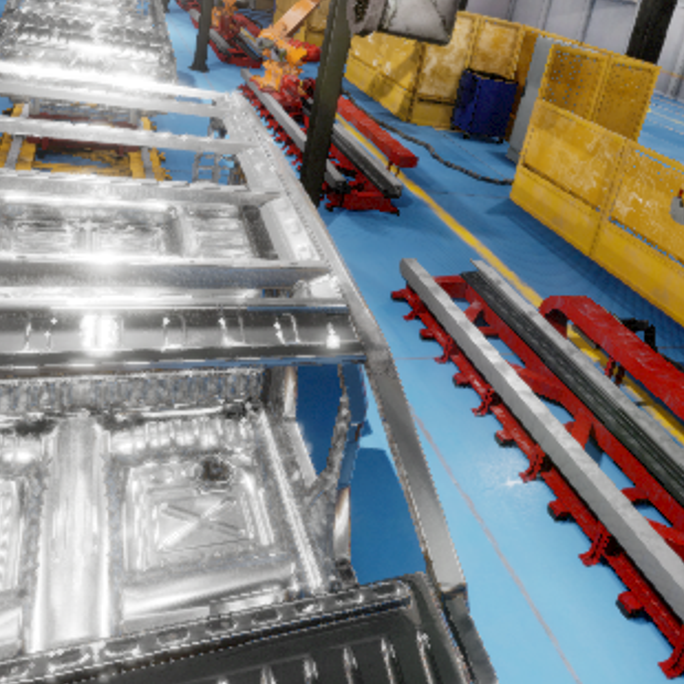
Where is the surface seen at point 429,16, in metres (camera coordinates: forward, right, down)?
(5.05, 0.66, -2.50)

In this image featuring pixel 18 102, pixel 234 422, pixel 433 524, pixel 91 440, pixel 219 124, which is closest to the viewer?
pixel 433 524

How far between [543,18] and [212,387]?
40.3m

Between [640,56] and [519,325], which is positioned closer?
[519,325]

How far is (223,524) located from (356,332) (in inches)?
66.2

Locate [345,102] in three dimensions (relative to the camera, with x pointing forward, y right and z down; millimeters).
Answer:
(10496, 52, -3692)

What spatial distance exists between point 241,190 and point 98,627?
1541 millimetres

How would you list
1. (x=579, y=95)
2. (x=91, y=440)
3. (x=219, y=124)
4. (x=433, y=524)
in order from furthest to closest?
1. (x=579, y=95)
2. (x=219, y=124)
3. (x=91, y=440)
4. (x=433, y=524)

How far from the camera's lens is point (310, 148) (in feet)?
21.5

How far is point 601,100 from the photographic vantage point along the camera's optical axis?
9290 mm

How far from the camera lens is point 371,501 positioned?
4123 millimetres

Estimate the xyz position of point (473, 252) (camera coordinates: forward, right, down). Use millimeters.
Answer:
(7623, 1460, -996)

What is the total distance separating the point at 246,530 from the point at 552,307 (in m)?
3.20

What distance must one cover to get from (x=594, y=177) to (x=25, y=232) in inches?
248

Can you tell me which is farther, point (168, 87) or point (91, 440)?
point (168, 87)

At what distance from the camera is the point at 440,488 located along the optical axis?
14.1ft

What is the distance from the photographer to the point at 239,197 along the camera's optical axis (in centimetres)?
265

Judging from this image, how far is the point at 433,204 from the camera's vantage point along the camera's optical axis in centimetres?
887

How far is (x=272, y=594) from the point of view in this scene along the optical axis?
9.96ft

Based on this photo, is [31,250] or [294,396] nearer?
[294,396]

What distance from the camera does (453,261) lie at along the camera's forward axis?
24.0ft

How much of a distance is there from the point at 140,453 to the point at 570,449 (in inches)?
90.1

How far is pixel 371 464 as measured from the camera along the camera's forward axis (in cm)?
438
